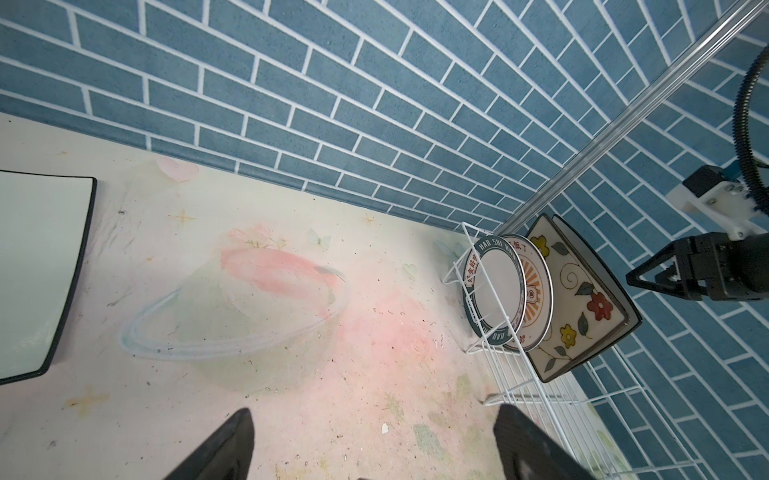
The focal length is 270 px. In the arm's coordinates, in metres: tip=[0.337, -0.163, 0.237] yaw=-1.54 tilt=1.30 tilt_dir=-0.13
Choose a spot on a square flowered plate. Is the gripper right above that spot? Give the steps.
Square flowered plate: pixel (596, 315)
Where the gripper would land: below the image
Gap right in the image ≈ 0.393 m
Gap up in the image ≈ 0.190 m
Image right, in the arm's axes = (cos(yaw), sin(yaw)) = (cos(-1.54), sin(-1.54)) = (0.031, -1.000)
Image up, in the arm's axes = (-sin(yaw), cos(yaw)) = (1.000, 0.031)
Move = gap right × image right + gap up × image up = 0.393 × (0.031, -1.000) + 0.190 × (1.000, 0.031) = (0.202, -0.387) m
Target = tip + move = (0.337, -0.163) + (0.202, -0.387) = (0.539, -0.550) m
Distance to move = √(0.202² + (-0.387)²) = 0.437 m
Lined up (within 0.02 m)? 0.437 ≥ 0.02, so no
